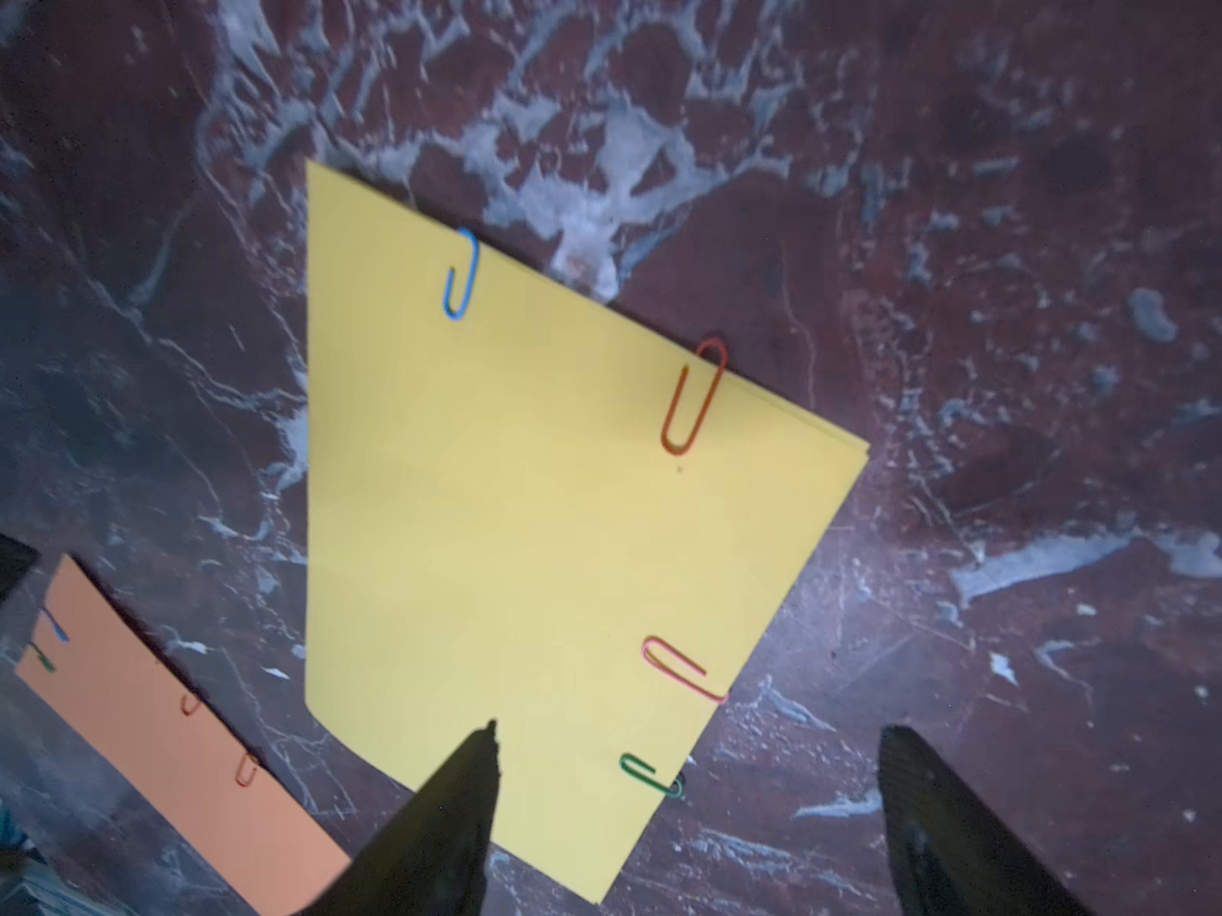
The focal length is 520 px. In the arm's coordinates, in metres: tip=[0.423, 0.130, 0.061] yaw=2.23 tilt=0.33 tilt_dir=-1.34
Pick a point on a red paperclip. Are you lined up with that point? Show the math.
Red paperclip: pixel (696, 395)
Spot straight below the gripper: (743, 602)
Error right in the picture ≈ -0.013 m
Error up in the picture ≈ 0.052 m
Picture right, in the arm's axes = (cos(yaw), sin(yaw)) = (cos(2.23), sin(2.23)) = (-0.612, 0.790)
Picture up, in the arm's axes = (-sin(yaw), cos(yaw)) = (-0.790, -0.612)
Move = error right · picture right + error up · picture up = -0.013 · (-0.612, 0.790) + 0.052 · (-0.790, -0.612) = (-0.033, -0.042) m
New position = tip + move = (0.423, 0.130) + (-0.033, -0.042) = (0.390, 0.088) m
Length of the move = √((-0.033)² + (-0.042)²) = 0.053 m
Lined up (within 0.02 m)? 0.053 ≥ 0.02, so no
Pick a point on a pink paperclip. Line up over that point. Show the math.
Pink paperclip: pixel (685, 668)
Spot straight below the gripper: (743, 602)
Error right in the picture ≈ -0.017 m
Error up in the picture ≈ -0.025 m
Picture right, in the arm's axes = (cos(yaw), sin(yaw)) = (cos(2.23), sin(2.23)) = (-0.612, 0.790)
Picture up, in the arm's axes = (-sin(yaw), cos(yaw)) = (-0.790, -0.612)
Move = error right · picture right + error up · picture up = -0.017 · (-0.612, 0.790) + (-0.025) · (-0.790, -0.612) = (0.030, 0.002) m
New position = tip + move = (0.423, 0.130) + (0.030, 0.002) = (0.453, 0.132) m
Length of the move = √(0.030² + 0.002²) = 0.030 m
Lined up before moving (within 0.02 m)? 0.030 ≥ 0.02, so no
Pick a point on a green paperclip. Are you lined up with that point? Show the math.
Green paperclip: pixel (646, 771)
Spot straight below the gripper: (743, 602)
Error right in the picture ≈ -0.031 m
Error up in the picture ≈ -0.071 m
Picture right, in the arm's axes = (cos(yaw), sin(yaw)) = (cos(2.23), sin(2.23)) = (-0.612, 0.790)
Picture up, in the arm's axes = (-sin(yaw), cos(yaw)) = (-0.790, -0.612)
Move = error right · picture right + error up · picture up = -0.031 · (-0.612, 0.790) + (-0.071) · (-0.790, -0.612) = (0.075, 0.019) m
New position = tip + move = (0.423, 0.130) + (0.075, 0.019) = (0.498, 0.149) m
Length of the move = √(0.075² + 0.019²) = 0.077 m
Lined up (within 0.02 m)? 0.077 ≥ 0.02, so no
